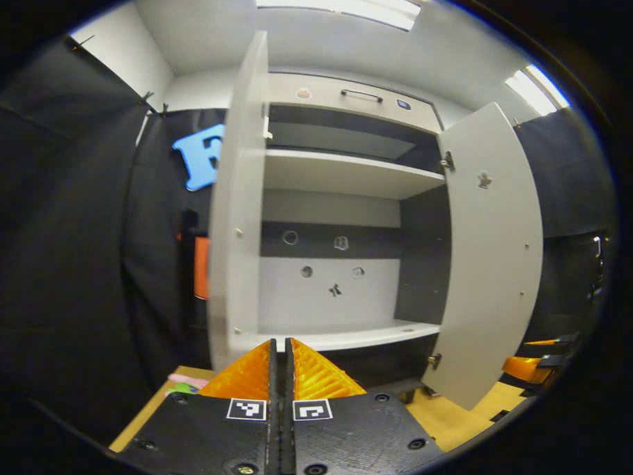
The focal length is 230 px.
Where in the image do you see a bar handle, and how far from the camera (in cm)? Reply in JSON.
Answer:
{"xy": [358, 93], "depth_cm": 41.5}

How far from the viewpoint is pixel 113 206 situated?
1.681 feet

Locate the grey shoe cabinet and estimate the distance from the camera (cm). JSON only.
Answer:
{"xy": [345, 174], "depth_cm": 50.0}

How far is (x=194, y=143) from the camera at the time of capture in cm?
71.2

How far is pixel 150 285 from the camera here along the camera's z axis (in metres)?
0.60

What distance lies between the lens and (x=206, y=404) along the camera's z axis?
5.4cm

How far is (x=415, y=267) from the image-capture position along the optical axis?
2.123 ft

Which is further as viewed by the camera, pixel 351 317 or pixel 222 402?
pixel 351 317

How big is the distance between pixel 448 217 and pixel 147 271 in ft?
3.12

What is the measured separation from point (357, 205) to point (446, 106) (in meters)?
1.54

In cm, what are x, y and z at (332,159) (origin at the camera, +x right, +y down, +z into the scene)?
(3.5, -17.5, 41.5)

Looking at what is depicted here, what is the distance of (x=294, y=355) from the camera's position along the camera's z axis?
11.6 cm

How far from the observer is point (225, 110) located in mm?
773

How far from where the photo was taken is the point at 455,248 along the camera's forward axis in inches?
17.86

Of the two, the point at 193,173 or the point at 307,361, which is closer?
the point at 307,361

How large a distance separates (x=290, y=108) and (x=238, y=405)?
508 millimetres

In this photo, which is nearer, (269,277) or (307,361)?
(307,361)

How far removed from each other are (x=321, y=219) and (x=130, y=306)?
0.78m

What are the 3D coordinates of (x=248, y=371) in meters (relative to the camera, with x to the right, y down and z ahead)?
(-0.034, 0.081, 0.094)
